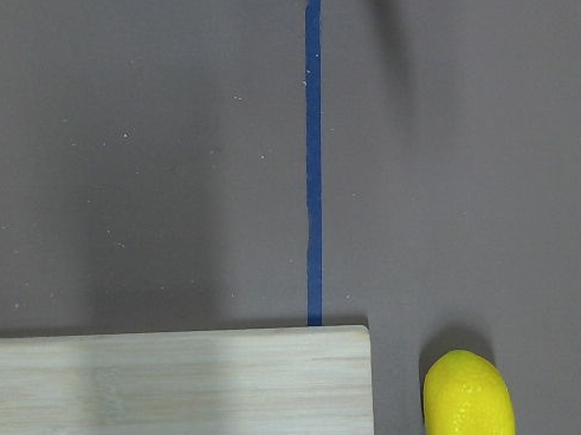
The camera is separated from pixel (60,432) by 0.37 m.
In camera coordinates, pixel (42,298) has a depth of 0.38 m.
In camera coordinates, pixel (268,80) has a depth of 0.36 m.
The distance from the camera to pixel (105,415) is 0.37 m.
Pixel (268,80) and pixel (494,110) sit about 0.15 m from each other.
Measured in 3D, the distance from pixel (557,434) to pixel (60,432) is 0.33 m.
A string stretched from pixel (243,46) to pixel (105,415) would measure 0.26 m.
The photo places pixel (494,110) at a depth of 0.36 m.
